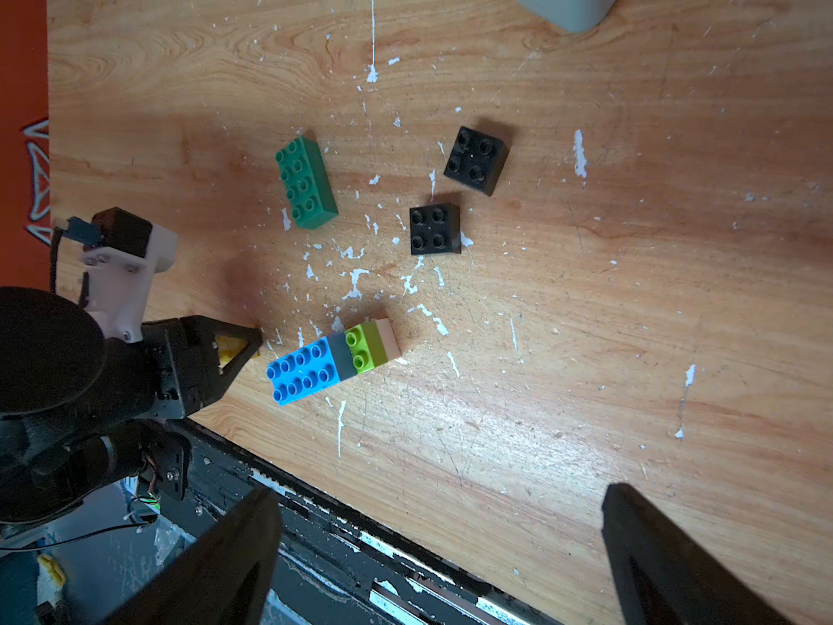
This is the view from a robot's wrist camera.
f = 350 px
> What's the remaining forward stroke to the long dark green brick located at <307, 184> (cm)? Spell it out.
Twenty-three centimetres
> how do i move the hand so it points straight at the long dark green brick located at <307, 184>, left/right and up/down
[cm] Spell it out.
Eleven centimetres to the left and four centimetres up
